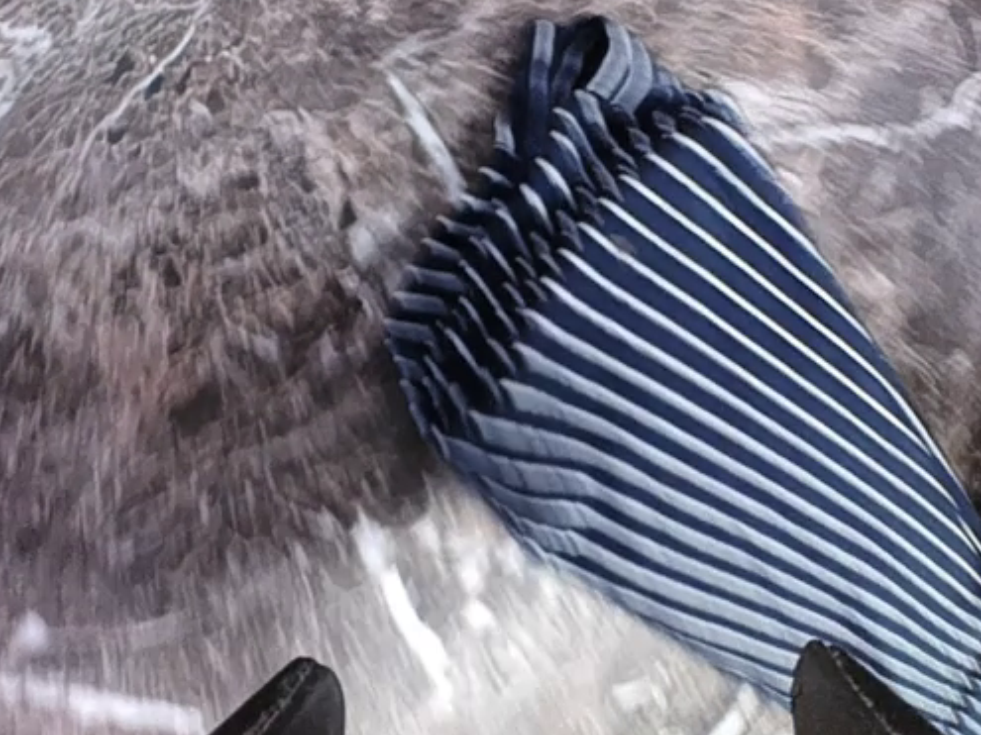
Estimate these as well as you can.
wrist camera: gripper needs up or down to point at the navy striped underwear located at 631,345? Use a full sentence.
To line up on the navy striped underwear located at 631,345, the camera view shows the gripper should go up.
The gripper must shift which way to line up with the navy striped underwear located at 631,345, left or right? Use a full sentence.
For alignment with the navy striped underwear located at 631,345, the direction of travel is right.
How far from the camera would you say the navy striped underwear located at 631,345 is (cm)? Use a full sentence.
From the lens, the navy striped underwear located at 631,345 is about 13.9 centimeters away.
